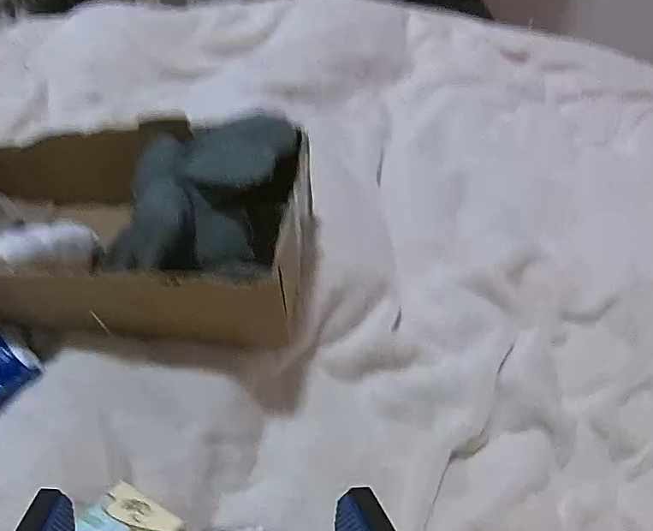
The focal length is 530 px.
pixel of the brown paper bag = Not found
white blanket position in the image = column 555, row 277
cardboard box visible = True
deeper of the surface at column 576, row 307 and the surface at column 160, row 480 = The surface at column 576, row 307
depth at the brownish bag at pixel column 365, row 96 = No brownish bag in view
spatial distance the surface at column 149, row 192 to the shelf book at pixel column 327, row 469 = Shelf book not visible
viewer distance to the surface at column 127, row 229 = 31.4 cm
